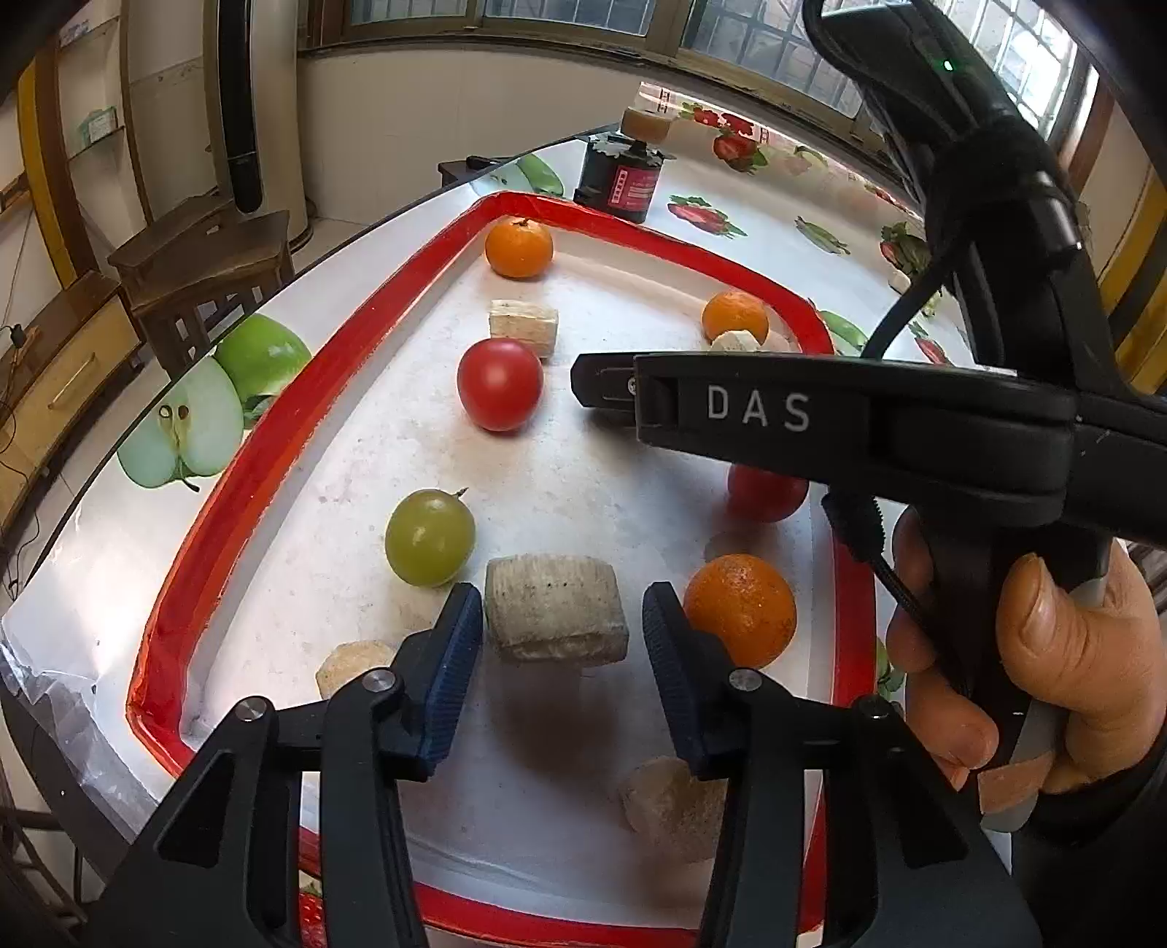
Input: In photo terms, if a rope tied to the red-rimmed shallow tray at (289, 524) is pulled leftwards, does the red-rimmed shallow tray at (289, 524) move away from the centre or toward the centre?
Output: away from the centre
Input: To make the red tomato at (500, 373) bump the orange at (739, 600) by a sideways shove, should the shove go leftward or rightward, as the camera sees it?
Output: rightward
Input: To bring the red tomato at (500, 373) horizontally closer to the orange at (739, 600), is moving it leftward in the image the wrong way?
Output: yes
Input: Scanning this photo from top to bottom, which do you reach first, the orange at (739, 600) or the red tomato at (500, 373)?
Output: the red tomato
